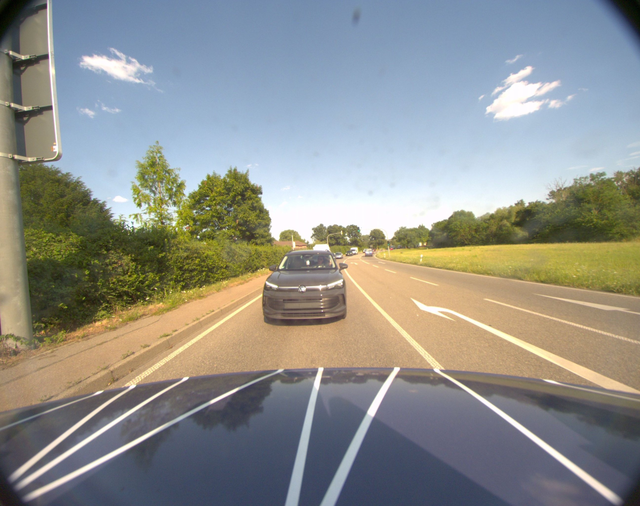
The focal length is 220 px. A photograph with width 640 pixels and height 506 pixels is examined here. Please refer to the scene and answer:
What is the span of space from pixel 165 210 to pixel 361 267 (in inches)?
644

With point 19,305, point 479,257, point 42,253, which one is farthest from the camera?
point 479,257

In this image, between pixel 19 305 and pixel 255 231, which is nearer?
pixel 19 305

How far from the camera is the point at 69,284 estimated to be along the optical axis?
184 inches

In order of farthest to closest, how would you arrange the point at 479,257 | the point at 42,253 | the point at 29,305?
the point at 479,257 > the point at 42,253 > the point at 29,305

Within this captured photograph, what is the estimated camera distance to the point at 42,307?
13.7ft

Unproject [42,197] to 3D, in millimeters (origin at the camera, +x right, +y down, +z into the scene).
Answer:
(-13853, -2890, 11150)

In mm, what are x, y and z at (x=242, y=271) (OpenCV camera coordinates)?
(-5050, 1031, 14329)

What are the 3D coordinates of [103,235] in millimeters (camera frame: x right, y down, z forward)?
(-5613, -512, 5789)

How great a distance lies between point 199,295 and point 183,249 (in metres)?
1.78

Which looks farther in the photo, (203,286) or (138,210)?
(138,210)

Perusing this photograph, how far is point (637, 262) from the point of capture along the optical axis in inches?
468

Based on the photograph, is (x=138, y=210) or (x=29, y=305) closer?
(x=29, y=305)

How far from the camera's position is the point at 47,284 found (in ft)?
14.3

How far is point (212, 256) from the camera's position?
10.3 m

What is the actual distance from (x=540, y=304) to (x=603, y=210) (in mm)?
58052

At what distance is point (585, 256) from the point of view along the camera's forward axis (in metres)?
16.1

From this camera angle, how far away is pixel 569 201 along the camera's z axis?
50514 millimetres

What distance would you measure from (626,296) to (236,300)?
1177cm

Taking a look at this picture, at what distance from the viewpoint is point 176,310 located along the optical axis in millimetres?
6405

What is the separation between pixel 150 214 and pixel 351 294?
1312 centimetres

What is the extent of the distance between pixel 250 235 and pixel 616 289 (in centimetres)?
2402

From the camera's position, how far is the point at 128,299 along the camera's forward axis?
5938mm
